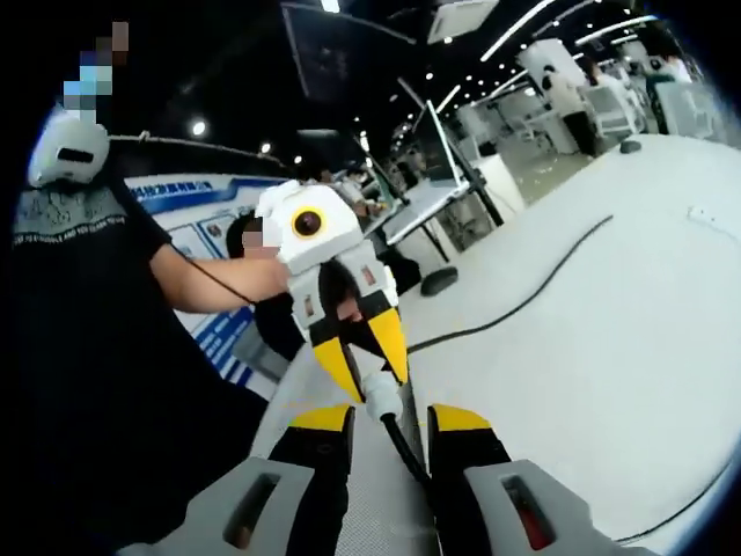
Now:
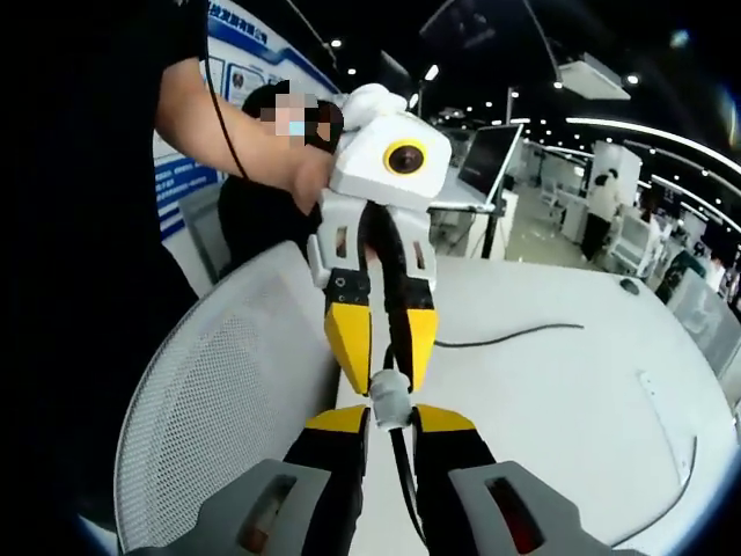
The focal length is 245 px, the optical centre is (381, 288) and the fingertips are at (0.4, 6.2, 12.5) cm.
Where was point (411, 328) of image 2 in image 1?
[375, 334]
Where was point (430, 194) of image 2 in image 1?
[347, 228]
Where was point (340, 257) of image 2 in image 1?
[311, 316]
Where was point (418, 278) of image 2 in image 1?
[371, 293]
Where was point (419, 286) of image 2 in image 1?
[374, 299]
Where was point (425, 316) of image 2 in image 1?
[384, 318]
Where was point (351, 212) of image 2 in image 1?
[311, 281]
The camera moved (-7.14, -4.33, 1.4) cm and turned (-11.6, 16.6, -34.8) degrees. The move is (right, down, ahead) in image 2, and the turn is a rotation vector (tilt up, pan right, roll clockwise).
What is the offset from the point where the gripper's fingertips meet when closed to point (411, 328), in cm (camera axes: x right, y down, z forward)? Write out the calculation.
Match in image 1: (375, 334)
Lens distortion: small
Without the rotation = (375, 334) rotated by (11.6, -16.6, 34.8) degrees = (294, 254)
Disparity in x = 294 - 411 = -117 px
Pixels from centre = 294 - 381 = -87 px
Depth = (focal length * move right - pixels from centre * move ahead) / disparity = (245 * (-7.14) - (-87) * 1.4) / (-117) = (-1749.3 - (-121.8)) / (-117) = -1627.5 / (-117) = 13.9 cm
Right of the camera = (x - centre x) * depth / focal length = (411 - 381) * 13.9 / 245 = 1.7 cm
Down from the camera = (y - centre y) * depth / focal length = (328 - 288) * 13.9 / 245 = 2.3 cm
Offset = (right, down, depth) - fingertips = (1.7, 2.3, 13.9) - (0.4, 6.2, 12.5) = (1.3, -3.9, 1.4) cm
Would closing now pinch that exact spot? no
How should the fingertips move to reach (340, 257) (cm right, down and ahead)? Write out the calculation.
Match in image 1: (311, 316)
Lens distortion: small
Without the rotation = (311, 316) rotated by (11.6, -16.6, 34.8) degrees = (239, 194)
Disparity in x = 239 - 340 = -101 px
Pixels from centre = 239 - 381 = -142 px
Depth = (focal length * move right - pixels from centre * move ahead) / disparity = (245 * (-7.14) - (-142) * 1.4) / (-101) = (-1749.3 - (-198.8)) / (-101) = -1550.5 / (-101) = 15.4 cm
Right of the camera = (x - centre x) * depth / focal length = (340 - 381) * 15.4 / 245 = -2.6 cm
Down from the camera = (y - centre y) * depth / focal length = (257 - 288) * 15.4 / 245 = -1.9 cm
Offset = (right, down, depth) - fingertips = (-2.6, -1.9, 15.4) - (0.4, 6.2, 12.5) = (-3.0, -8.1, 2.9) cm
Would closing now pinch that exact spot? no
